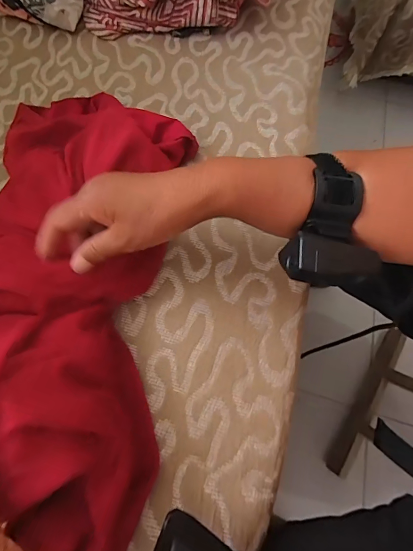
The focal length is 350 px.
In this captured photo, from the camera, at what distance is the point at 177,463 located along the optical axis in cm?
31.3

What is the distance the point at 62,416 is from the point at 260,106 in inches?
15.84

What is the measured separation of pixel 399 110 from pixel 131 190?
0.901m

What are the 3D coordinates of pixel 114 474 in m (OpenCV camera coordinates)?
(-0.065, 0.133, 0.263)

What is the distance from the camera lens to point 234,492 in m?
0.321

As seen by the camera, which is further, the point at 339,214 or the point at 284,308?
the point at 284,308

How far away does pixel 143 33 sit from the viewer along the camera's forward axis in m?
0.427

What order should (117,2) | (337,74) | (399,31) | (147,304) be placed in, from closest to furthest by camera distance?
(147,304)
(117,2)
(399,31)
(337,74)

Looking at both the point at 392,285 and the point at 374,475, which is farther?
the point at 374,475

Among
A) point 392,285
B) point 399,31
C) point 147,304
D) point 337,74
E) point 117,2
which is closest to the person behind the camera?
point 392,285

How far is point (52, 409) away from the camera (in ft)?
0.770

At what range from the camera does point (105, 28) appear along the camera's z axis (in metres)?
0.424

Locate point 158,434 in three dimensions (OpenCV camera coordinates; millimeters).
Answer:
(-42, 127, 315)

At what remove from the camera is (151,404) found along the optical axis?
1.050 feet

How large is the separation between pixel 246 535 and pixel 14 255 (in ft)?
0.957

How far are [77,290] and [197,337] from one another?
118 mm

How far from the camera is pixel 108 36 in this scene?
1.407ft

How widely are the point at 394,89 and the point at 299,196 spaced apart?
0.829 metres

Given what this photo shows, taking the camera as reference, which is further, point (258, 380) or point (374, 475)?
point (374, 475)

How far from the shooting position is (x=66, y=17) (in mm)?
409

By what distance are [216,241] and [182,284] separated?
0.194 ft

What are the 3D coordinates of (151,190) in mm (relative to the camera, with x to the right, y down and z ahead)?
(-41, -65, 247)

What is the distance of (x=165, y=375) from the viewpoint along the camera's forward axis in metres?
0.327
